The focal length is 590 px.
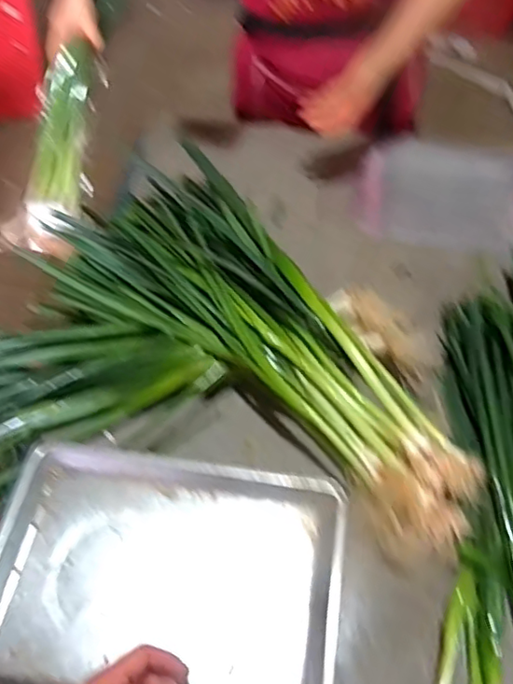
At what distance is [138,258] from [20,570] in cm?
43.0

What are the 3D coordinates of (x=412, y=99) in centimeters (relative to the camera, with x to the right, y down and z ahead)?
(28.1, -43.6, 105.9)

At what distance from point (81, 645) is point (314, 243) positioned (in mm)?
674

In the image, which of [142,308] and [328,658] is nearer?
[328,658]

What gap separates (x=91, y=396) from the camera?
2.605 ft

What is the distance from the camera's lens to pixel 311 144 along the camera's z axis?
1096 mm

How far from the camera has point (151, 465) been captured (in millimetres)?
657

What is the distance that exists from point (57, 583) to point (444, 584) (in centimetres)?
42.2

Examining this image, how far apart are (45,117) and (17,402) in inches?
21.57

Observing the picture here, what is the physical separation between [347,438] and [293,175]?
53.8 cm

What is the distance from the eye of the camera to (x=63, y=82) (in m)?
1.07

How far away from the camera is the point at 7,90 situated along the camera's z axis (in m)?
2.31

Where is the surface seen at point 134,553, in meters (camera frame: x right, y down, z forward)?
(-0.123, 0.214, 0.605)

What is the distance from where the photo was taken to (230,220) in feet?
2.90

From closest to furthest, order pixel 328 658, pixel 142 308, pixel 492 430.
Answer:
pixel 328 658 → pixel 492 430 → pixel 142 308

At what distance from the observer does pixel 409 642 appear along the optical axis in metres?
0.66

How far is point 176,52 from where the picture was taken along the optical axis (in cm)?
265.8

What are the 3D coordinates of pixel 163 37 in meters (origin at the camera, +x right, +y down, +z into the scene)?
(-0.414, -1.357, 2.633)

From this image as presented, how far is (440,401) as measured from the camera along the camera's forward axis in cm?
79.4

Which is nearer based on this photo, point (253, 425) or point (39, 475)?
point (39, 475)

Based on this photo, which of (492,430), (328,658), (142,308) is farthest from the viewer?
(142,308)

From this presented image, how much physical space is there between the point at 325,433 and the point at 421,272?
353 mm

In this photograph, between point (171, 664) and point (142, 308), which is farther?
point (142, 308)
